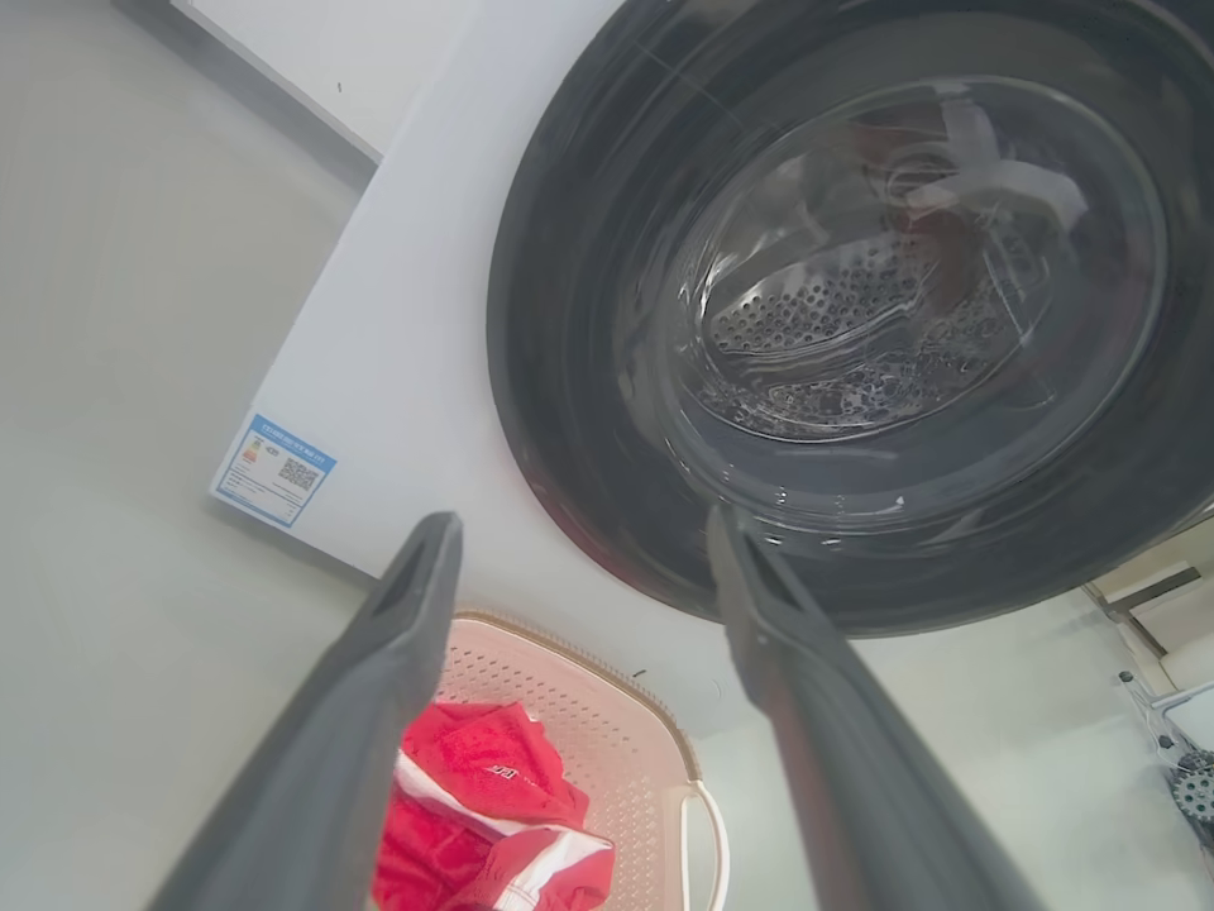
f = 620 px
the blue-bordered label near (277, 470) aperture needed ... 2.6 inches.
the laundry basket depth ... 23.2 inches.
